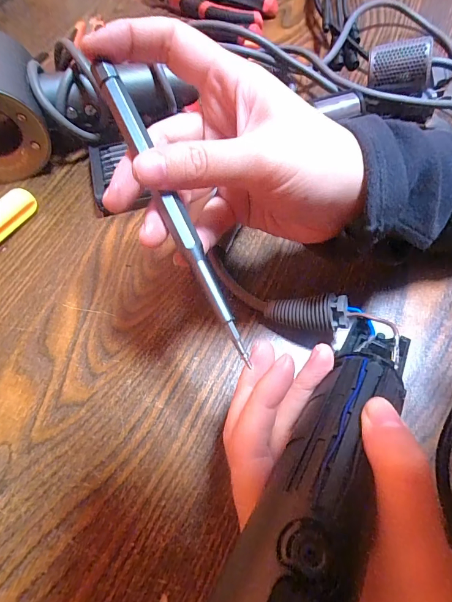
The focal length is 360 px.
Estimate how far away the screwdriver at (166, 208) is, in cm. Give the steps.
Edges: (100, 60), (248, 366)
True span across the line of sight ≈ 14.2 cm
Span in pixels = √((248 − 100)² + (366 − 60)²) = 340 px
Depth = focal length × true span ÷ span in pixels = 360 × 14.2 ÷ 340 = 15.0 cm
